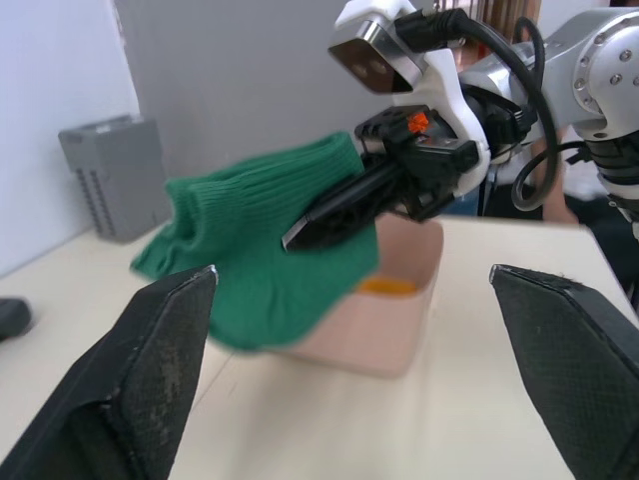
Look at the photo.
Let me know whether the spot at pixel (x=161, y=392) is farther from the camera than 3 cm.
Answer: yes
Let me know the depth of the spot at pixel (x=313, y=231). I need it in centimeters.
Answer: Maybe 19.9 cm.
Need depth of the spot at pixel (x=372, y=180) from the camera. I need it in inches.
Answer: I'd estimate 8.0 in.
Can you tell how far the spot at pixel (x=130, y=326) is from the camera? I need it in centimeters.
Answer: Roughly 6.6 cm.
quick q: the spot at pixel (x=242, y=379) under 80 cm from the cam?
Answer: yes
